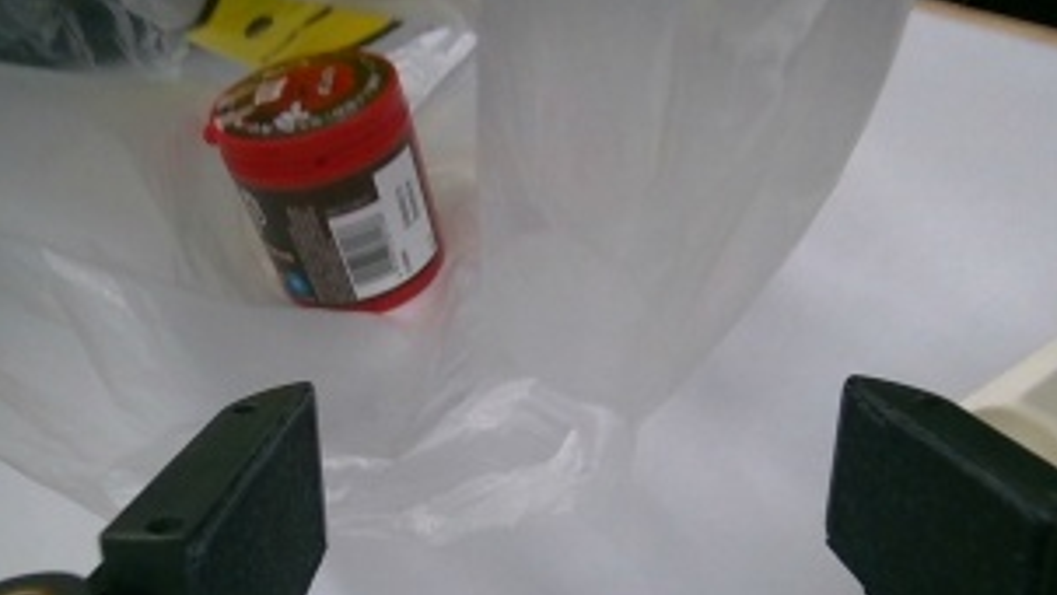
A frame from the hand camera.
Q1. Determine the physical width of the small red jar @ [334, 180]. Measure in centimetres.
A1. 6.0

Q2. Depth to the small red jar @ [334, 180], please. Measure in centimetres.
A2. 25.0

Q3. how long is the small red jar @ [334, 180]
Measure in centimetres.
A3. 8.9

